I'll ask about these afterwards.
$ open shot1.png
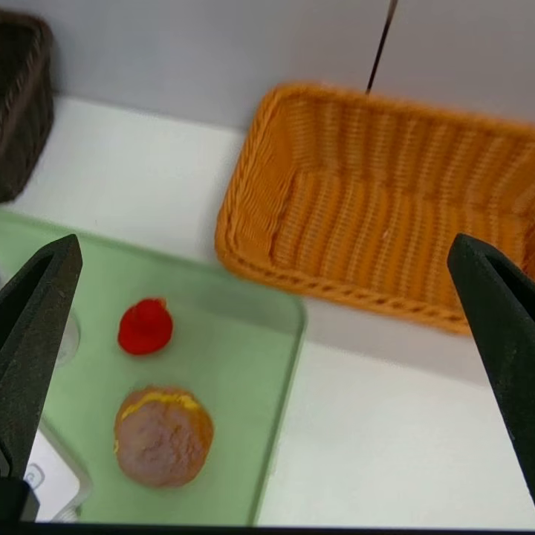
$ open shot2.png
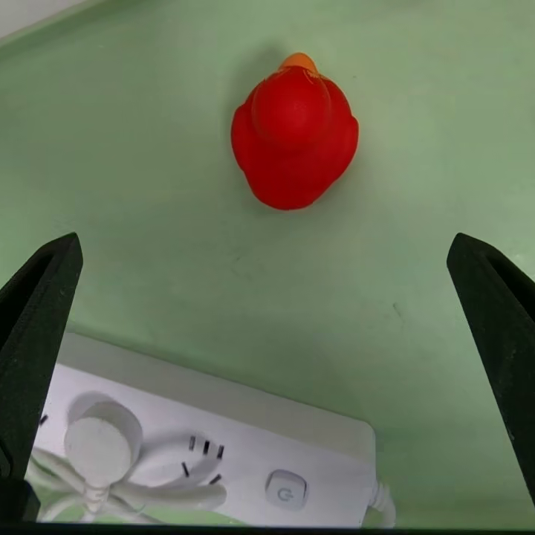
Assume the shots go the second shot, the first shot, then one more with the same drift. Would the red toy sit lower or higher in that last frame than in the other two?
lower
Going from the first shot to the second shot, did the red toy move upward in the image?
yes
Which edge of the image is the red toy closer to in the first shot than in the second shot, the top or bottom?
bottom
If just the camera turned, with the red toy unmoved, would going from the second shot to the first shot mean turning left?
no
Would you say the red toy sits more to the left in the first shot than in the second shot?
yes
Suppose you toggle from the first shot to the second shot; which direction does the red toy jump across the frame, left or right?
right
